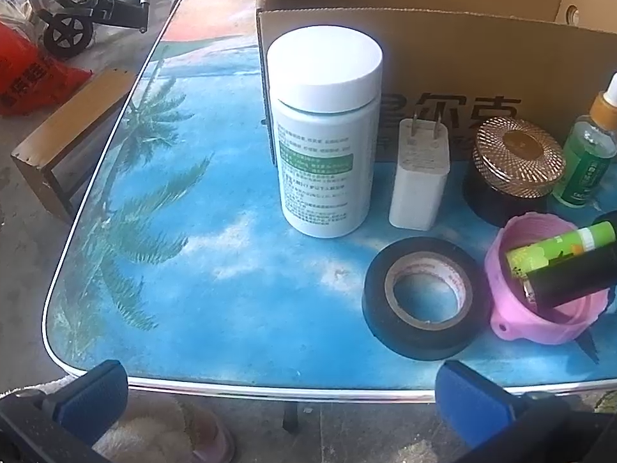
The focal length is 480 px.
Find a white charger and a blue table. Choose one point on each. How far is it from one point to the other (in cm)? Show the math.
White charger: pixel (420, 176), depth ≈ 24.8 cm
Blue table: pixel (246, 277), depth ≈ 27.9 cm
Difference in the image plane ≈ 11.0 cm
Depth difference = 27.9 - 24.8 = 3.1 cm
Total distance = √(difference in the image plane² + depth difference²) = √(11.0² + 3.1²) = 11.4 cm
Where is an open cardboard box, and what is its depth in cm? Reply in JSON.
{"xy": [469, 72], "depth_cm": 24.8}
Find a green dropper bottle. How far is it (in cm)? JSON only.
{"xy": [594, 142], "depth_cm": 24.7}
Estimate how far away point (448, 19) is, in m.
0.22
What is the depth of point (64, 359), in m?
0.25
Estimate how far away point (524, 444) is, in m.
0.07
